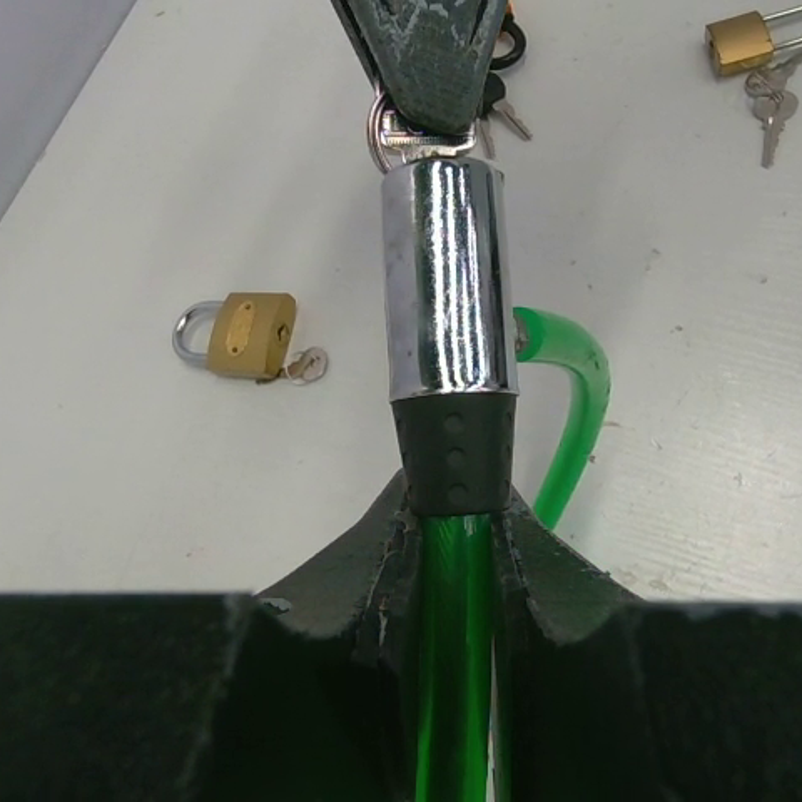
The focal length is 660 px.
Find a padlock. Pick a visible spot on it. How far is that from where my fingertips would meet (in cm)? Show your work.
Where the fingertips would meet: pixel (457, 487), depth ~ 14.9 cm
Padlock: pixel (253, 321), depth ~ 35.4 cm
Ahead = object depth - fingertip depth = 35.4 - 14.9 = 20.5 cm
Right of the fingertips ~ -11.0 cm
Down from the fingertips ~ -6.5 cm
Straight-line distance = sqrt(ahead**2 + right**2 + down**2) = sqrt(20.5**2 + (-11.0)**2 + (-6.5)**2) = 24.2 cm
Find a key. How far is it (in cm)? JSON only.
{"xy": [774, 112], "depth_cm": 32.0}
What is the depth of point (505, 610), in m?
0.08
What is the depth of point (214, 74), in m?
0.46
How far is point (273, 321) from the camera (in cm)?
35.1
